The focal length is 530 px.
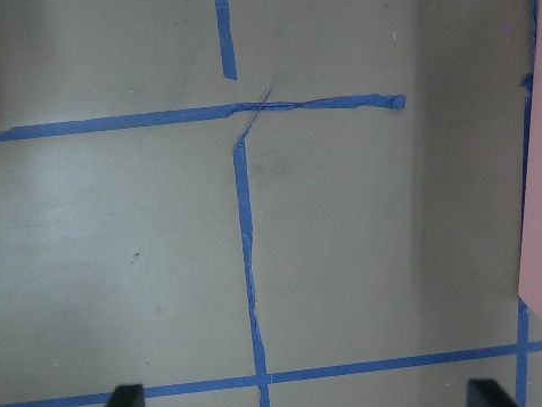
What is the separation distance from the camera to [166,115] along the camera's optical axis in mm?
410

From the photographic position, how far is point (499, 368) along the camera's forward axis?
0.485m

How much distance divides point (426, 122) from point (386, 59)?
0.060 metres

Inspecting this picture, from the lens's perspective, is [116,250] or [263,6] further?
[116,250]

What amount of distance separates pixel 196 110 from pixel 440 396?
1.104 feet

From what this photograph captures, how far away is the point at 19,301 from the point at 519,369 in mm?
445

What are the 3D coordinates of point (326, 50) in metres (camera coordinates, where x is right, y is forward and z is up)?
(0.042, 0.407, 0.117)

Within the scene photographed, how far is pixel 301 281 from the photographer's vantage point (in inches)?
17.74

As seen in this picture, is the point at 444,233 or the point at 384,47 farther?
the point at 444,233

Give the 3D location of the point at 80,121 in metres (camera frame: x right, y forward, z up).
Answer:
(-0.147, 0.406, 0.063)

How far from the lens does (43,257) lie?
429 mm

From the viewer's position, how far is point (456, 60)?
417 mm

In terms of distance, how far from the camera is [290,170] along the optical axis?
0.427m

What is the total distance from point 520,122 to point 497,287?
14.3 centimetres

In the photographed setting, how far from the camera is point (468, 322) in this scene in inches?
18.56

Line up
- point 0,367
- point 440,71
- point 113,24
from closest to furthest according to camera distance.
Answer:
point 113,24 → point 440,71 → point 0,367

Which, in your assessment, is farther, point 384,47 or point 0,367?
point 0,367

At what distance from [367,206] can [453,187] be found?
7.4 centimetres

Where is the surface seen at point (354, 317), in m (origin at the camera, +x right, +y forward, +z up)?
(0.073, 0.462, -0.099)

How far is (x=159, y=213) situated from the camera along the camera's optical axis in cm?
42.8

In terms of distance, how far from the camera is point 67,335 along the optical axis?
1.464 ft

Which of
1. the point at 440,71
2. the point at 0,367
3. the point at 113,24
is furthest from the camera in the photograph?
the point at 0,367

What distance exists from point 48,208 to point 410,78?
305 millimetres
